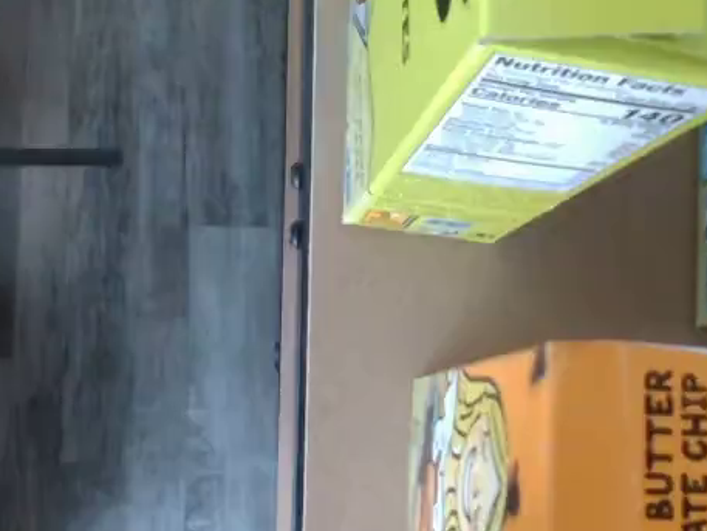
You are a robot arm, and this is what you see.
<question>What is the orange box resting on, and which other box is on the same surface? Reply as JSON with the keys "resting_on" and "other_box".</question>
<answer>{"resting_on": "tan board", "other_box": "yellow-green box with a nutrition label"}</answer>
<question>How big is the depth gap between the surface at column 95, row 51 and the surface at column 475, row 339? (Unit: cm) Roughly is fine.</question>
<answer>74 cm.</answer>
<question>Which object lies further away from the lens, the surface at column 246, row 11 or the surface at column 696, row 516?</question>
<answer>The surface at column 246, row 11.</answer>
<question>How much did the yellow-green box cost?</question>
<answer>Can't tell from the photo.</answer>
<question>Depth of the surface at column 650, row 404 from the viewer? (Unit: cm) Roughly is fine.</question>
<answer>14 cm.</answer>
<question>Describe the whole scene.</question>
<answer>The view is turned sideways and shows packaged food boxes on a tan board. One box is yellow-green with a nutrition label, another is orange with a cartoon figure, and part of one more item shows at the right edge. To the left, past the edge of the board, is a grey wood-plank floor with a dark bar over it.</answer>
<question>what is distance of the tan shelf board at pixel column 401, row 293 to the camera
(Unit: cm) Roughly is fine.</question>
<answer>29 cm.</answer>
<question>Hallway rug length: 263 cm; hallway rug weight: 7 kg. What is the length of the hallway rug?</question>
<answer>263 cm</answer>
